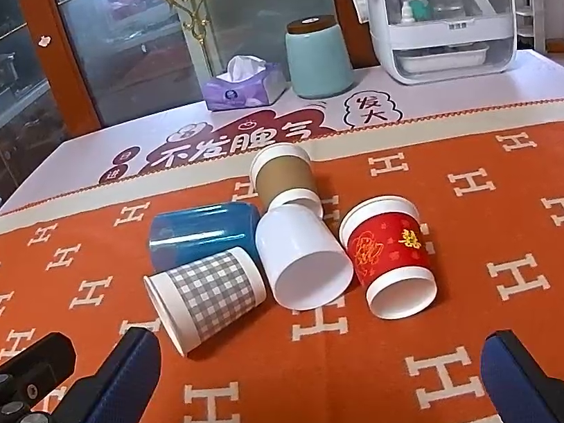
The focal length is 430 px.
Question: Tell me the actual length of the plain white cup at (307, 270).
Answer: around 96mm

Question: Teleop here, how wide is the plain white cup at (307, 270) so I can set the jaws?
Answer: around 63mm

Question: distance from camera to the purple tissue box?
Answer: around 771mm

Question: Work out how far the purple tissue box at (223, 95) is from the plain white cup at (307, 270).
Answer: around 545mm

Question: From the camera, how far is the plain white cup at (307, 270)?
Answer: around 337mm

